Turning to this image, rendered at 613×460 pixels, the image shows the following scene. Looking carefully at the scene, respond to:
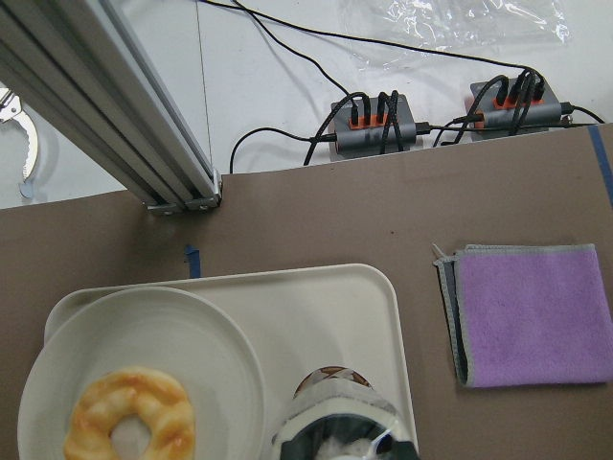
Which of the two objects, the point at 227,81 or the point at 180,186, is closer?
the point at 180,186

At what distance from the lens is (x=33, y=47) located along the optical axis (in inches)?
7.46

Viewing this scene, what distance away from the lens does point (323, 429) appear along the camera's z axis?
0.572ft

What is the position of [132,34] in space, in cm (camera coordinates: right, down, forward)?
(-8.8, -9.8, 22.2)

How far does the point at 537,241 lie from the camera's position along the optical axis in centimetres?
40.9

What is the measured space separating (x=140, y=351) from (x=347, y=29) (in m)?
0.475

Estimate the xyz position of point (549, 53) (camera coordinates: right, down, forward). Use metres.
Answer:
(0.314, -0.228, 0.574)

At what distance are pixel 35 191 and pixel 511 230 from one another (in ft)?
1.778

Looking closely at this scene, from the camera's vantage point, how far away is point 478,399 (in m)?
0.375

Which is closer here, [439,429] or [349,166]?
[439,429]

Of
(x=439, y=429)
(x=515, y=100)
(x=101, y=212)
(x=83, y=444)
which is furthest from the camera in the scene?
(x=515, y=100)

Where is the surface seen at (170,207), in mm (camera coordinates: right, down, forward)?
(-123, -19, 397)

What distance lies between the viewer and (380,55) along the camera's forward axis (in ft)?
1.922

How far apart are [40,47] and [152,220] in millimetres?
239

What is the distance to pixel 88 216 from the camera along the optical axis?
42.2cm

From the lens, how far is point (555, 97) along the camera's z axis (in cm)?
53.1

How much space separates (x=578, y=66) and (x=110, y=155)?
0.573 meters

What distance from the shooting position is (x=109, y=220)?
0.420 m

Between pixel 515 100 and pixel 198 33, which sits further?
pixel 198 33

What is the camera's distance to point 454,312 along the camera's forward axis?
390 mm

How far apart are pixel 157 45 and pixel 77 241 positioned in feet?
1.032

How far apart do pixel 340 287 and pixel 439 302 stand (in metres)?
0.089

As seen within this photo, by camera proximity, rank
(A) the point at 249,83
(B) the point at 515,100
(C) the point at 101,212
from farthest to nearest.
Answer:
(A) the point at 249,83, (B) the point at 515,100, (C) the point at 101,212
